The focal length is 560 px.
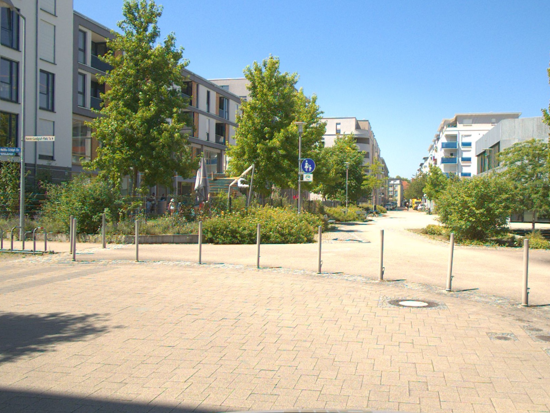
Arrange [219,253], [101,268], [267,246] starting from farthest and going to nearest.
[267,246] > [219,253] > [101,268]

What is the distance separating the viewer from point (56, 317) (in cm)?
755

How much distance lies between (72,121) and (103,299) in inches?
1195

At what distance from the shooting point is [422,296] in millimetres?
9098

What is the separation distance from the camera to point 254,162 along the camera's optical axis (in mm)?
30401

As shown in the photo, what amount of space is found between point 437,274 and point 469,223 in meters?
10.5

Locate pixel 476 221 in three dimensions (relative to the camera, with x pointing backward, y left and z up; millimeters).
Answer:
(-21824, -8052, -564)

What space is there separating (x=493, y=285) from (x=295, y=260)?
208 inches

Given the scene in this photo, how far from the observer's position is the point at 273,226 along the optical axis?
68.4 feet

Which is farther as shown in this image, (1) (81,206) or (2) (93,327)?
(1) (81,206)

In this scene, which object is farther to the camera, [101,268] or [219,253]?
[219,253]

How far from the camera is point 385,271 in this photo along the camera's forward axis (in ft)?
39.4

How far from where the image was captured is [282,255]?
15003mm

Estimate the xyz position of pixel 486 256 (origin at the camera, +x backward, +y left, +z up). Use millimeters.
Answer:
(-15481, -5999, -1364)

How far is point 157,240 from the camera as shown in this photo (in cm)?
1859

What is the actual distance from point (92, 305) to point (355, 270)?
5918 mm

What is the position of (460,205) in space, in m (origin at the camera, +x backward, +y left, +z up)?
(-21.92, -7.44, 0.03)

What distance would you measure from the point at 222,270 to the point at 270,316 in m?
4.79

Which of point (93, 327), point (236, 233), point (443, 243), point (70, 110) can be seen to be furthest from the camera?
point (70, 110)

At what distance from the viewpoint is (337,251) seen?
16346 mm

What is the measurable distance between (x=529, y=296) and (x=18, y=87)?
3109 cm

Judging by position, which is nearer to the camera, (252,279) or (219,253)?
(252,279)

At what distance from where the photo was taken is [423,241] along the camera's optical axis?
73.9 ft
